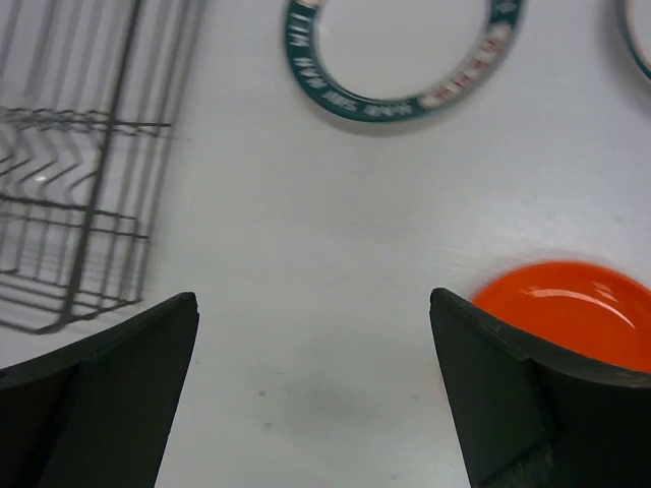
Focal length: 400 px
Operator: Which way should the camera pan to push the dish rack at 94,70 out of the frame as quickly as possible: left or right?
Robot: Right
Operator: I want a half-size crop that includes the part of the dish rack at 94,70. Which half do I discard, left or right?
Robot: Right
